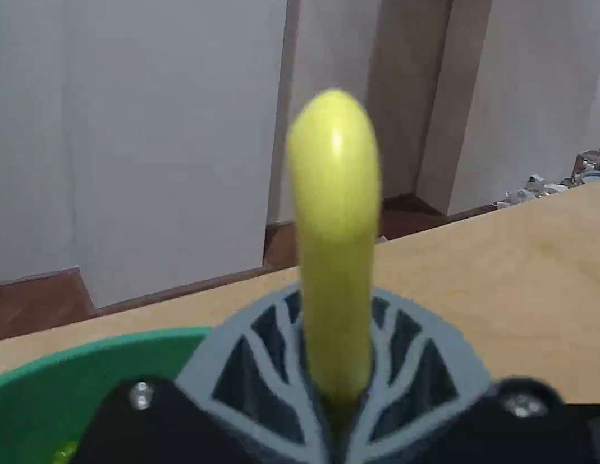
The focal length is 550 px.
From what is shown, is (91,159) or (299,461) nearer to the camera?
(299,461)

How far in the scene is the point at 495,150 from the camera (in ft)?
6.78

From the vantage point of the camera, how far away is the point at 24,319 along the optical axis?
1399 mm

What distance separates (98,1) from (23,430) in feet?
3.59

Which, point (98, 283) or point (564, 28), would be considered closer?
point (98, 283)

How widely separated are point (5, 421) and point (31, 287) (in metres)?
1.45

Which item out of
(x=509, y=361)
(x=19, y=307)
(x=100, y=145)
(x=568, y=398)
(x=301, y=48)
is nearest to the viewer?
(x=568, y=398)

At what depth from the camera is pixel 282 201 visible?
188.0cm

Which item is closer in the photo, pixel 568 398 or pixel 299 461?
pixel 299 461

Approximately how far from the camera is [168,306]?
0.37 meters

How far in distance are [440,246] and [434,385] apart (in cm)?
39.0

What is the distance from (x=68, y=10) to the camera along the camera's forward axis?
1.20 meters

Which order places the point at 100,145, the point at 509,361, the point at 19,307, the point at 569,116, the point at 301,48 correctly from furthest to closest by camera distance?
the point at 569,116, the point at 301,48, the point at 19,307, the point at 100,145, the point at 509,361

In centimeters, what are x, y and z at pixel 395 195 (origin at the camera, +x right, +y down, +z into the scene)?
(37.6, -13.0, 217.7)

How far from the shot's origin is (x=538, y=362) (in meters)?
0.36

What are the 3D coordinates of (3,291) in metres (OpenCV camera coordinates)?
(-0.793, 0.173, 1.479)

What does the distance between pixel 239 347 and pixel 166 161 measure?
4.380 feet

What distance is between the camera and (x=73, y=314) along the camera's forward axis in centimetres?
144.3

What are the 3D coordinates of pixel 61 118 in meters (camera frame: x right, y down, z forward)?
(-0.602, -0.271, 1.347)

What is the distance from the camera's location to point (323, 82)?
5.666ft

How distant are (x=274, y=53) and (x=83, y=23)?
47.2 cm

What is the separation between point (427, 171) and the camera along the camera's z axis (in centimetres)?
211.8

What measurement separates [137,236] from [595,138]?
2.61 m
